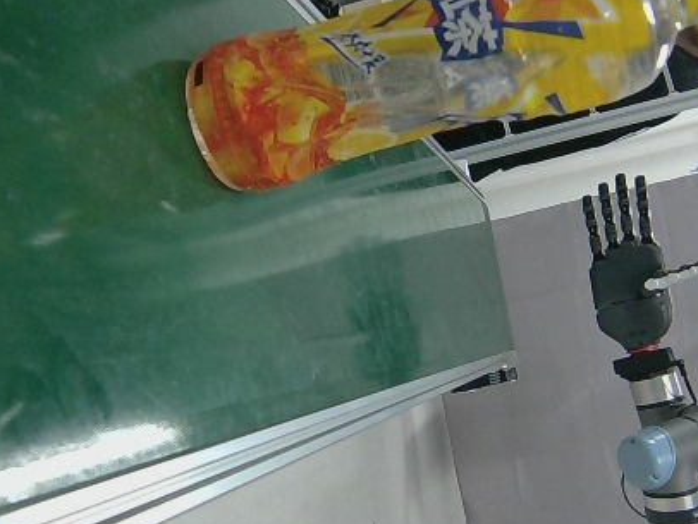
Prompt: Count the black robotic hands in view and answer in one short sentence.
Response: There is one black robotic hand.

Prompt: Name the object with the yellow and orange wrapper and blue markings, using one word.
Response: Bottle

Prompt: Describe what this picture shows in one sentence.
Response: A plastic drink bottle with a yellow and orange label lies on a shiny green surface with metal edging, while a black robotic hand on an arm is visible at the right.

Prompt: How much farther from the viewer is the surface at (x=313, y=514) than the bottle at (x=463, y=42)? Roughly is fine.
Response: About 569 millimetres.

